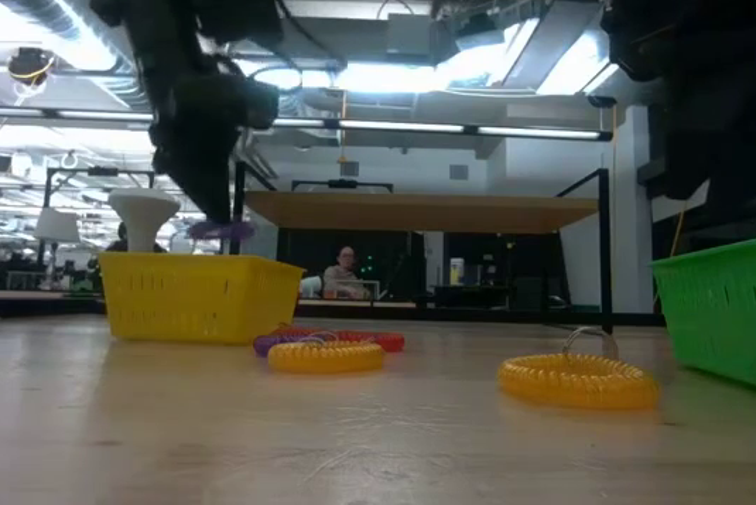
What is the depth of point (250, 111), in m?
0.371
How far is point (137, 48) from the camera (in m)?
0.388
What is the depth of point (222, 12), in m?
0.395
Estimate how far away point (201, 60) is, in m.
0.401
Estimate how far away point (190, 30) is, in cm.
40.0
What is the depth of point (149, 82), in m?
0.390
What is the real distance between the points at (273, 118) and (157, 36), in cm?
11.6
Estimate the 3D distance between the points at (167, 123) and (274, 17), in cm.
13.4
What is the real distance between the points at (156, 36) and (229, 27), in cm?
6.1
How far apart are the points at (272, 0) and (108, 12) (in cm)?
14.0
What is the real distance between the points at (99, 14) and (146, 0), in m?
0.050
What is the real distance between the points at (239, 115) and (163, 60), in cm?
8.0
